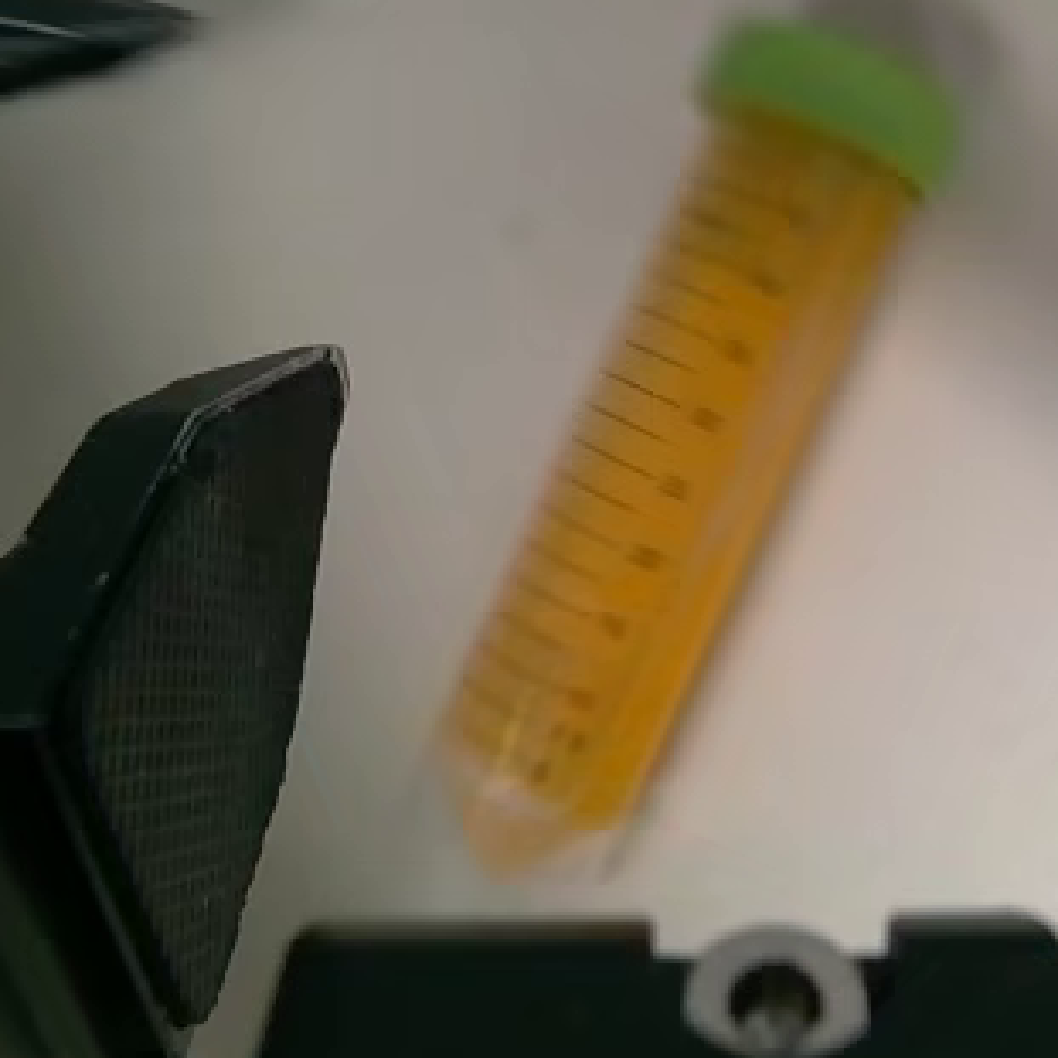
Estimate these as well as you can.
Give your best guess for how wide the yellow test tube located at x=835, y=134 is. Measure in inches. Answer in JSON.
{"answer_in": 1.1}
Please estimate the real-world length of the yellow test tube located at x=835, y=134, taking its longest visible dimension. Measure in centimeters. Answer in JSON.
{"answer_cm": 12.0}
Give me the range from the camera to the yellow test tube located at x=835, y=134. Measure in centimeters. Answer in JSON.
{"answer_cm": 17.2}
